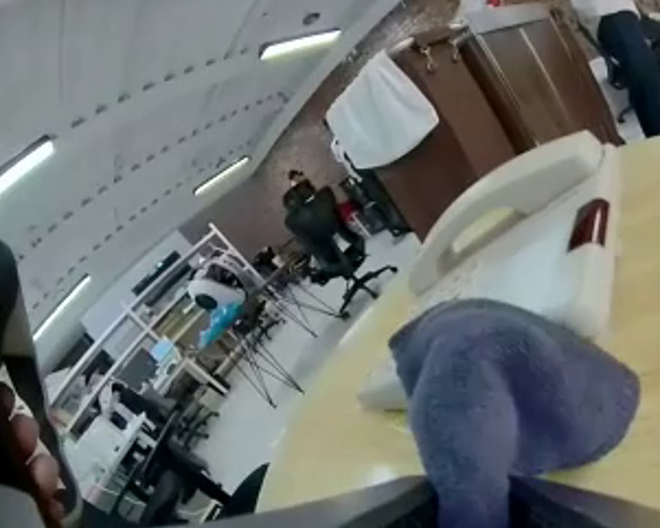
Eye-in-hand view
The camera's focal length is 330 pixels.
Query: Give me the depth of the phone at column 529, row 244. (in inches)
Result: 5.7
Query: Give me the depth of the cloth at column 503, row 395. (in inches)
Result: 3.4
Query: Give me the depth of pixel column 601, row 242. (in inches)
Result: 3.6
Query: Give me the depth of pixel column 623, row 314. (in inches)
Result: 4.9
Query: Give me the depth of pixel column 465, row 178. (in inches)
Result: 31.9
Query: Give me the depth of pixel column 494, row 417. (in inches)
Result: 3.3
